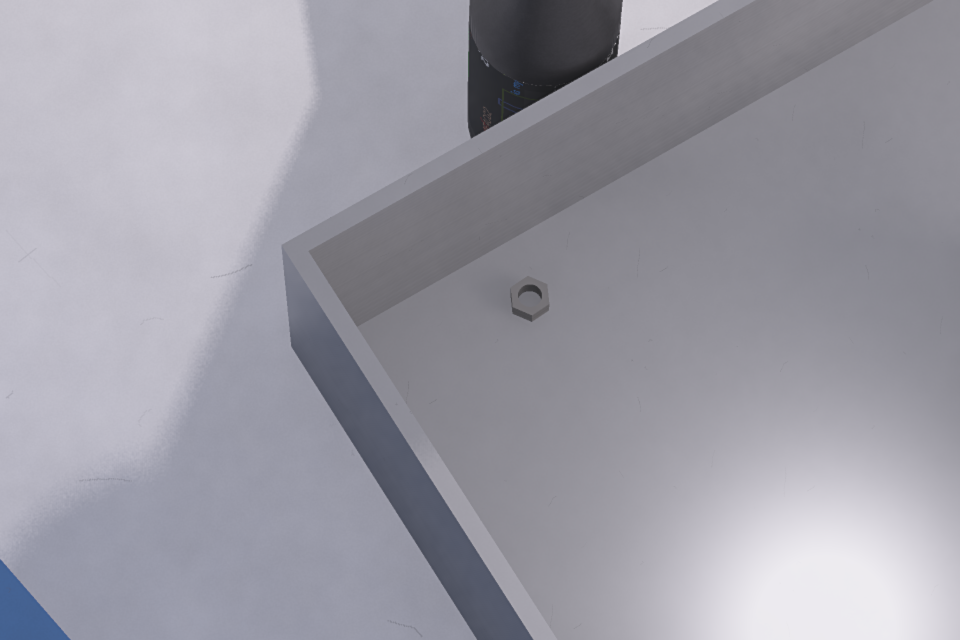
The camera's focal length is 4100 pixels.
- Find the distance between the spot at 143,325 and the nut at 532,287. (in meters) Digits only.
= 0.17
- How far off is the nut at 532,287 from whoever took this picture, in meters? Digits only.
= 1.79
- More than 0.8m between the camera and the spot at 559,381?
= Yes
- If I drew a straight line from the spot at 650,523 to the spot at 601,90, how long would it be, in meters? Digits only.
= 0.19
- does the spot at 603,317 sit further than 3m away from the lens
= No
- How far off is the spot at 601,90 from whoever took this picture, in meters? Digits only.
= 1.70
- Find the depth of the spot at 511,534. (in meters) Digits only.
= 1.75
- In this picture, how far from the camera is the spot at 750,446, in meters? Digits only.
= 1.77
